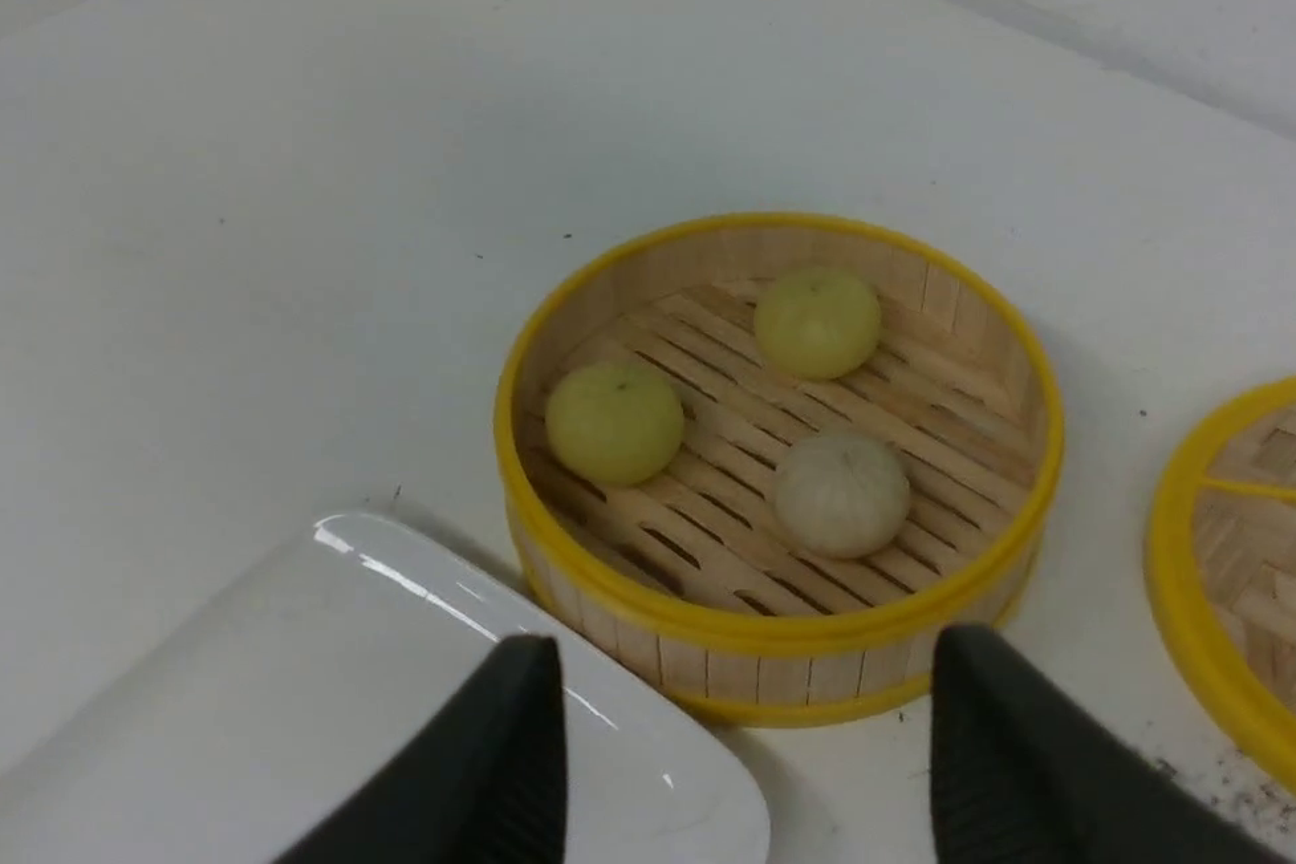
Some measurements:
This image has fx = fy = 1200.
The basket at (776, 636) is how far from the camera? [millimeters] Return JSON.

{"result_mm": 401}

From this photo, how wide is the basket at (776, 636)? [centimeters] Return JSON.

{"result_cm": 21}

